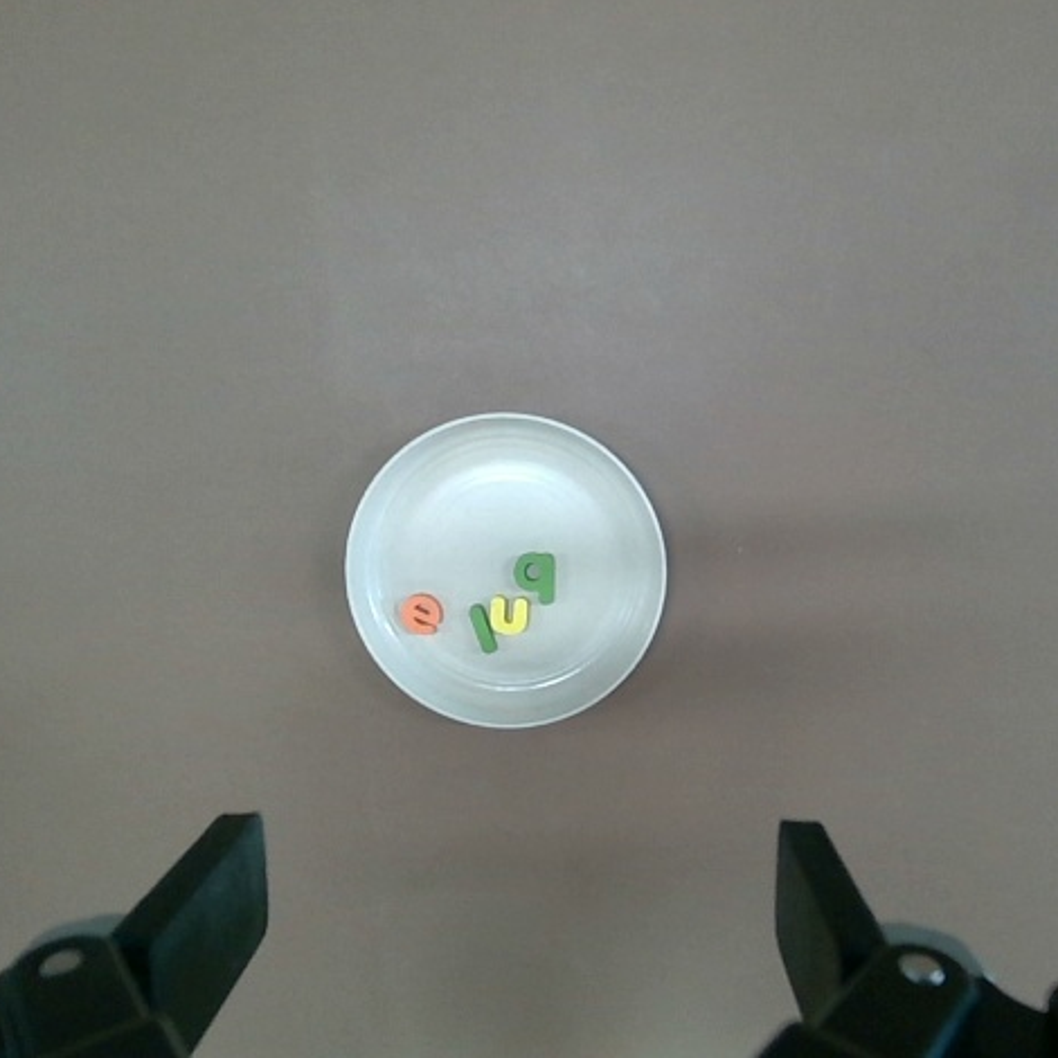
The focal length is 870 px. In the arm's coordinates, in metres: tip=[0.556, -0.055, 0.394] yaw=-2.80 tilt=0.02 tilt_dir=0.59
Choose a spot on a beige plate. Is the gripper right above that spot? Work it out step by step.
Beige plate: pixel (489, 485)
Going straight down, the gripper lands at: (574, 541)
Gap right in the image ≈ -0.053 m
Gap up in the image ≈ 0.037 m
Image right, in the arm's axes = (cos(yaw), sin(yaw)) = (cos(-2.80), sin(-2.80)) = (-0.942, -0.335)
Image up, in the arm's axes = (-sin(yaw), cos(yaw)) = (0.335, -0.942)
Move = gap right × image right + gap up × image up = -0.053 × (-0.942, -0.335) + 0.037 × (0.335, -0.942) = (0.062, -0.017) m
New position = tip + move = (0.556, -0.055) + (0.062, -0.017) = (0.618, -0.072) m
Length of the move = √(0.062² + (-0.017)²) = 0.064 m
Lined up (within 0.02 m)? 0.064 ≥ 0.02, so no
